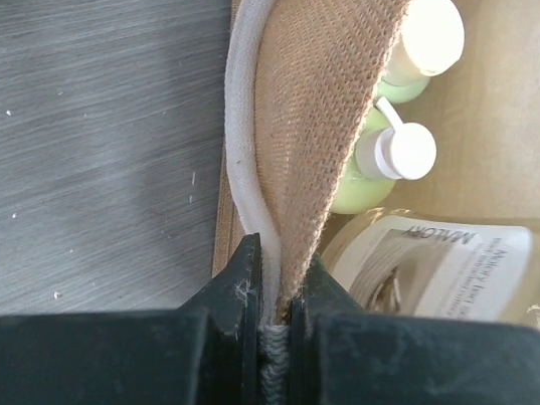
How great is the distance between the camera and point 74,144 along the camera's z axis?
0.975 feet

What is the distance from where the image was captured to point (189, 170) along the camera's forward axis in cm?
33.0

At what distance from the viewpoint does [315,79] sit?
0.123 metres

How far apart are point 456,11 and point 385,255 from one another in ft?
0.482

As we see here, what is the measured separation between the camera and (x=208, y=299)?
0.280 ft

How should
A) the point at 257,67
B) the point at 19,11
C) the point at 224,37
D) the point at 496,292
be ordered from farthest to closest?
the point at 224,37 > the point at 19,11 > the point at 257,67 > the point at 496,292

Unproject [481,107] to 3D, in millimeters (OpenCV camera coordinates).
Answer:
(125, -56, 227)

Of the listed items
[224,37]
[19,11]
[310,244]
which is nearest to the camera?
[310,244]

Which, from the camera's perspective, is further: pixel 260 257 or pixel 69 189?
pixel 69 189

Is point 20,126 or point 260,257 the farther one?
point 20,126

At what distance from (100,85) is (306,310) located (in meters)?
0.284

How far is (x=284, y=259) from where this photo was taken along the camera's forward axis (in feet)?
0.367

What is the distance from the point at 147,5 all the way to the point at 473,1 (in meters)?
0.237

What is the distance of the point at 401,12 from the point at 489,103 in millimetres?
161

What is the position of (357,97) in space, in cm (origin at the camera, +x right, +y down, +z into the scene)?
(2.3, -2.7, 10.1)

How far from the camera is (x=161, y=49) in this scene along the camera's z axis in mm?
316

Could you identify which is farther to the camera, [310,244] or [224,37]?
[224,37]

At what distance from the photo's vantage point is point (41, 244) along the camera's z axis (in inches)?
11.51

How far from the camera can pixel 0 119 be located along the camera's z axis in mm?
279

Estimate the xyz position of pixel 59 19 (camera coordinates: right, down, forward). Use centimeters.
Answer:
(-15.4, -13.4, 28.9)

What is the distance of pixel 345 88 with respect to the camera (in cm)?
10.6

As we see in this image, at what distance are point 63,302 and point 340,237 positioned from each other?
21.4 centimetres

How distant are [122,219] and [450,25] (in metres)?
0.264
